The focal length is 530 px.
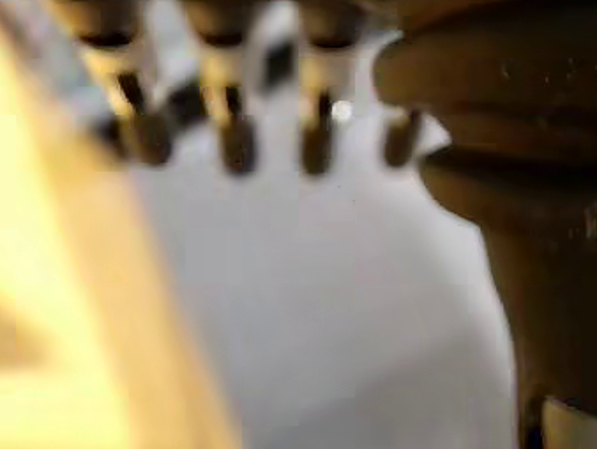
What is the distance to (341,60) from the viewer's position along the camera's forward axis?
14.8cm

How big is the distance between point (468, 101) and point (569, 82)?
11 mm

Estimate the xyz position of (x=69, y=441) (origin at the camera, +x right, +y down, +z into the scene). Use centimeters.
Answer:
(-6.2, 5.8, 13.5)

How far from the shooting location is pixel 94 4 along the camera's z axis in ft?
0.350

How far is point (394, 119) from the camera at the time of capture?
162 millimetres

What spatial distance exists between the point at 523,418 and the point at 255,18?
98 millimetres

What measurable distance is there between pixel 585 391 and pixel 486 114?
0.035 meters

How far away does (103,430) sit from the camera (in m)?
0.146

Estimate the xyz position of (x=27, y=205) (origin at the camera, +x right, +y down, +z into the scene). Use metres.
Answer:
(-0.087, -0.006, 0.166)

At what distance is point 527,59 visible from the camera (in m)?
0.053

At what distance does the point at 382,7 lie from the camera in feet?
0.242

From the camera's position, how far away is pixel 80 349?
0.503 feet

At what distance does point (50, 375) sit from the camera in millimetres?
140

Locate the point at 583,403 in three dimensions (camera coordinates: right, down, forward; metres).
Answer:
(0.035, 0.022, 0.066)

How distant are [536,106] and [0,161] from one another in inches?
6.43

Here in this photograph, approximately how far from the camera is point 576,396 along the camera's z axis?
66 mm
